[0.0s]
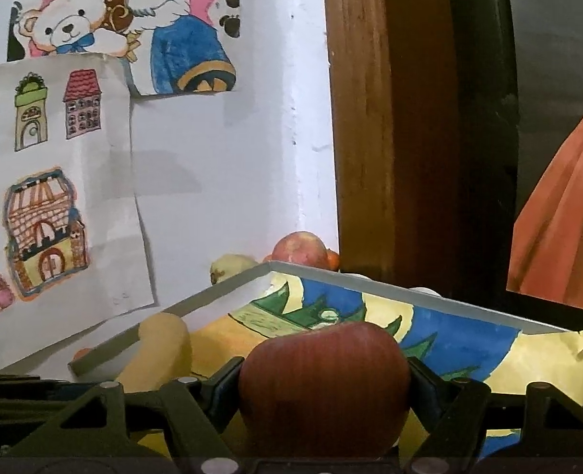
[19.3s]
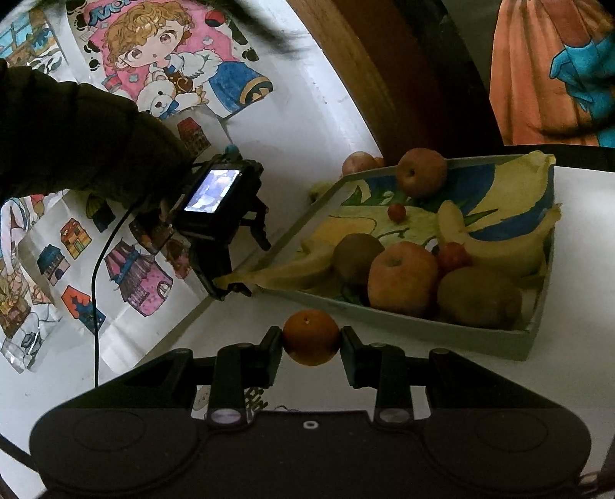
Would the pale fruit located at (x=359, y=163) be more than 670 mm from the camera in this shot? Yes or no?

No.

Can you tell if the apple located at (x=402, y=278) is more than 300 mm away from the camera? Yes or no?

No.

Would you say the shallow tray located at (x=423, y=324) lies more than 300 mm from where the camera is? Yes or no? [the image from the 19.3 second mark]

No.

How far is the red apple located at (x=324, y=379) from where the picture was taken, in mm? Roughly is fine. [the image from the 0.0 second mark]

98

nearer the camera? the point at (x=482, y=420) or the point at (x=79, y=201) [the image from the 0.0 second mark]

point at (x=482, y=420)

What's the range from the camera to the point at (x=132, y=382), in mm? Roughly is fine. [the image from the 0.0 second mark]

160

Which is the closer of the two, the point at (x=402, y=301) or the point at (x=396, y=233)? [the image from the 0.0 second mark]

point at (x=402, y=301)

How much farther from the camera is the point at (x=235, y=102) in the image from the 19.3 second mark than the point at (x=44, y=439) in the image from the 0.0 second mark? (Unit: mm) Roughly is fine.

356

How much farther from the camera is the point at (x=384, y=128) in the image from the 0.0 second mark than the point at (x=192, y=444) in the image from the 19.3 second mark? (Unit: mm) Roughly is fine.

332

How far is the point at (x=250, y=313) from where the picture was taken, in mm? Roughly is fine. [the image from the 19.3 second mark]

391

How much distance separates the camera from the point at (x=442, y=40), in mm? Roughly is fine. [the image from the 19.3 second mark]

411

